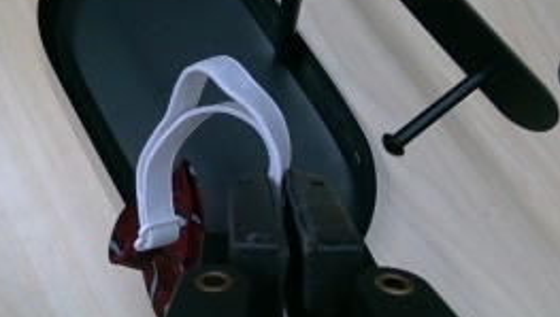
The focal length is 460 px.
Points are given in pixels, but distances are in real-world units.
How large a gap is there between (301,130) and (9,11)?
0.240 metres

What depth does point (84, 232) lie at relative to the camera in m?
0.303

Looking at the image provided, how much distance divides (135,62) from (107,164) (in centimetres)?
8.0

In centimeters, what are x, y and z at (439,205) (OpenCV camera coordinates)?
(10.9, 3.3, 33.2)

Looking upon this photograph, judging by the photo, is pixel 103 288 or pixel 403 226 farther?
pixel 403 226

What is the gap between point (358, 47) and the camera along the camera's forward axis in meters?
0.354

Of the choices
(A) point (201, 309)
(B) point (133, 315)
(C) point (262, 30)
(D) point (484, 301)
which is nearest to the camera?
(A) point (201, 309)

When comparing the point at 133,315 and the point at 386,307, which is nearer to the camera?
the point at 386,307

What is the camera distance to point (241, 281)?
0.229 ft

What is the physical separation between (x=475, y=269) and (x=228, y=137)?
189mm

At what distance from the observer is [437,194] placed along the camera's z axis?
1.093 ft

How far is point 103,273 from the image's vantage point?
298 mm

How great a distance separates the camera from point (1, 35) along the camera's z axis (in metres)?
0.331

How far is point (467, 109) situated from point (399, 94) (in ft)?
0.163

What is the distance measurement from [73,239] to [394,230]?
21.9 cm

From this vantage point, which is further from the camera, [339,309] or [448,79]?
[448,79]

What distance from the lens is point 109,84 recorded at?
328mm

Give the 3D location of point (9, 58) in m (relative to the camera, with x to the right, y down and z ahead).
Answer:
(-0.202, -0.075, 0.327)

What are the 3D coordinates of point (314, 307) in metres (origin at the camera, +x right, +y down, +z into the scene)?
(0.005, 0.024, 0.076)

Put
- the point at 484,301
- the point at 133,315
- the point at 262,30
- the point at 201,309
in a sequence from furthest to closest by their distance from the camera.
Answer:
the point at 262,30, the point at 484,301, the point at 133,315, the point at 201,309

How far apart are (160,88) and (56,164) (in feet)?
0.302

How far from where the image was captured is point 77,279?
0.295 metres

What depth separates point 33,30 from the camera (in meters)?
0.334
